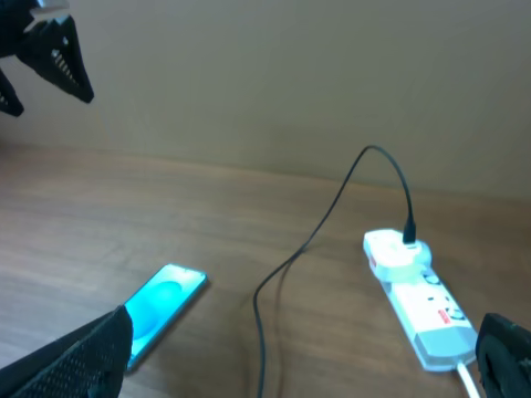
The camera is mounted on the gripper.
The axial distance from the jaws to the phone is twenty-eight centimetres.
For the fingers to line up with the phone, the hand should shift seventeen centimetres to the left.
